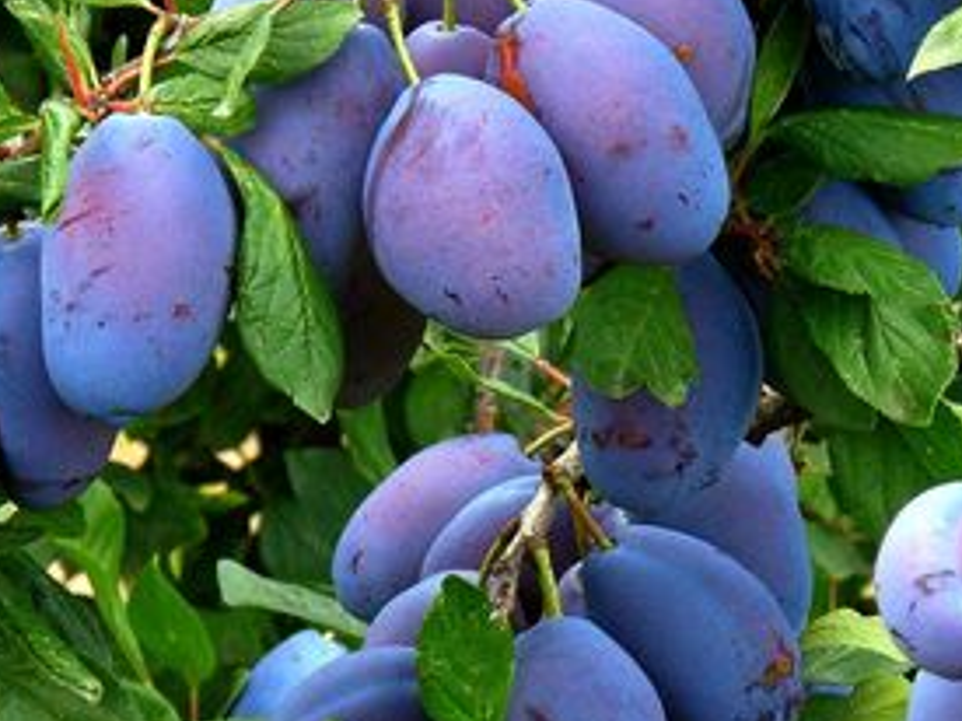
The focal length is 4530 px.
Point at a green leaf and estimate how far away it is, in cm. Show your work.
Location: (285, 299)
Edge pixels: (232, 152), (320, 418)
Size in the image = √((320 − 232)² + (418 − 152)²) = 280 px
True size ≈ 4.7 cm
Distance = focal length × true size / size in the image = 4530 × 4.7 / 280 = 76.0 cm
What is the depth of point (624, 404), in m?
0.843
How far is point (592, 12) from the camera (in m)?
0.763
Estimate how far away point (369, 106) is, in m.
0.767
